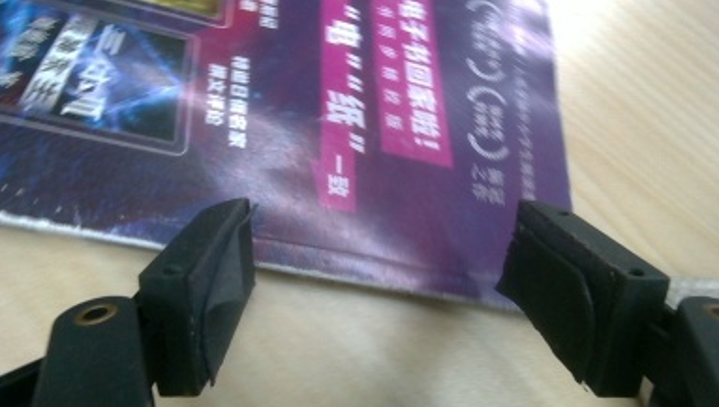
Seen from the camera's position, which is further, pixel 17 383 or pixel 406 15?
pixel 406 15

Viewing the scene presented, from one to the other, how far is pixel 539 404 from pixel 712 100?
0.542 feet

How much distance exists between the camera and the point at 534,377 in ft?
0.386

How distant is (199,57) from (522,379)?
0.439 feet

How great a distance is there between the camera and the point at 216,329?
0.070 meters

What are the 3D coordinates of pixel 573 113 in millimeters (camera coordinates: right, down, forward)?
(83, -35, 161)

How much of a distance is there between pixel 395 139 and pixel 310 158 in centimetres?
2.9

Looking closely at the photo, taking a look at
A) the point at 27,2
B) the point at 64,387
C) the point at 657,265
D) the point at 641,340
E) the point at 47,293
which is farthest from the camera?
the point at 657,265

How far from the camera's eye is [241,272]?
0.267 feet

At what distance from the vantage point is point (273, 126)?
0.391 feet

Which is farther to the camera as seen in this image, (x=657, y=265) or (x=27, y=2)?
(x=657, y=265)

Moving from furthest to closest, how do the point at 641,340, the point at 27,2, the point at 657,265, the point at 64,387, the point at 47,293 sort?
the point at 657,265 > the point at 27,2 > the point at 47,293 > the point at 641,340 > the point at 64,387

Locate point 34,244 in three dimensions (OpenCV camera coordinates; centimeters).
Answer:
(-8.0, 1.0, 9.7)

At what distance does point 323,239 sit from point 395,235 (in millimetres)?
21

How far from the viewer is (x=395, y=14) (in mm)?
150

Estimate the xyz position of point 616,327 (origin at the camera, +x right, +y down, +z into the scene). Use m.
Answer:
(0.041, 0.020, 0.067)

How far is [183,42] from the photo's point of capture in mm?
123

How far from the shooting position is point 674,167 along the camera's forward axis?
164 mm

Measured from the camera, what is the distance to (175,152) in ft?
0.356

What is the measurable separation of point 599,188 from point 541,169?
0.025 meters

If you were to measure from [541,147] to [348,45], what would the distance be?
3.06 inches

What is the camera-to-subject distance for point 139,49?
4.64 inches

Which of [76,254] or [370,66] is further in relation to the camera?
[370,66]
